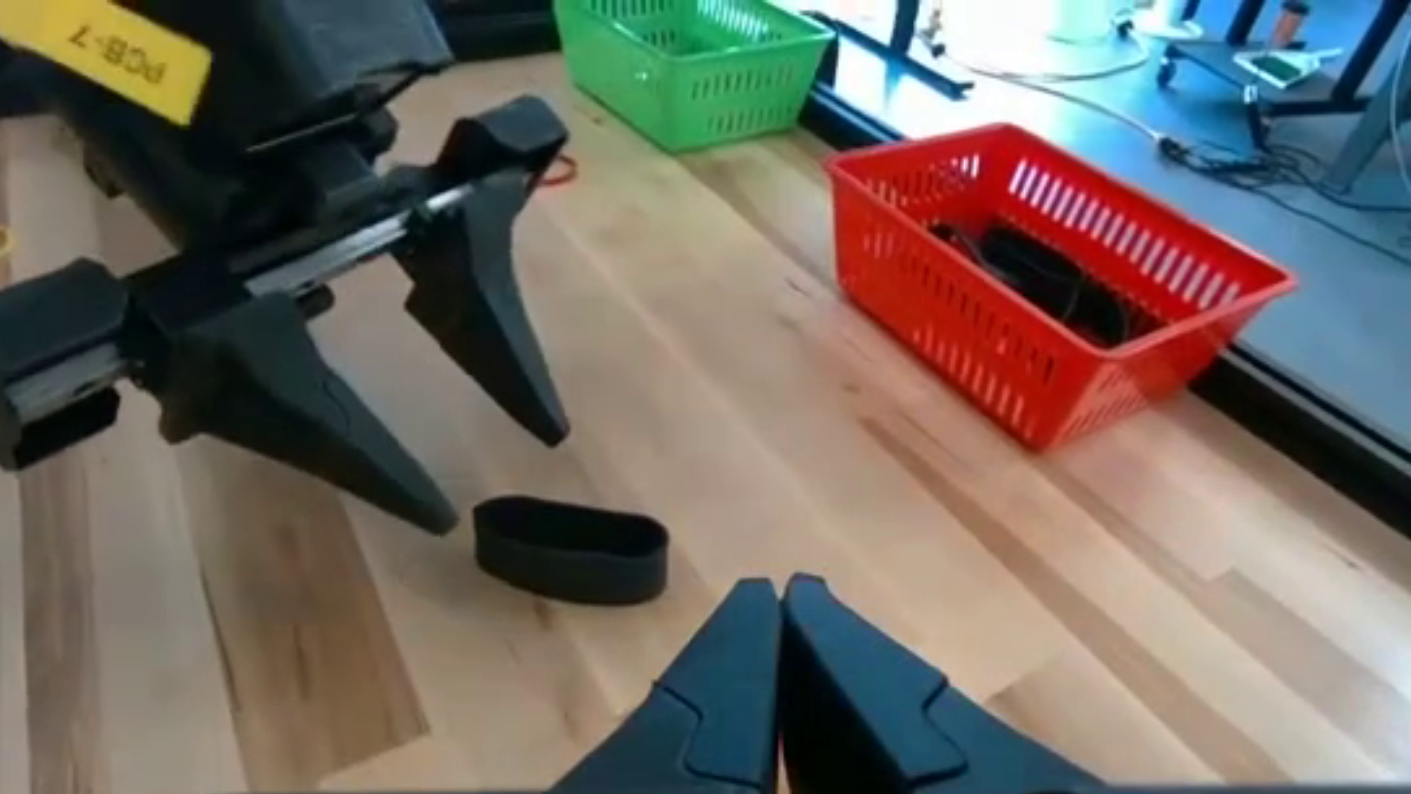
Operator: Estimate the red basket at (1050, 386)'s real width, not how big it looks in the image.
Robot: 157 mm.
Operator: Calculate the distance from the green basket at (698, 66) to the red basket at (1050, 386).
Robot: 261 mm.
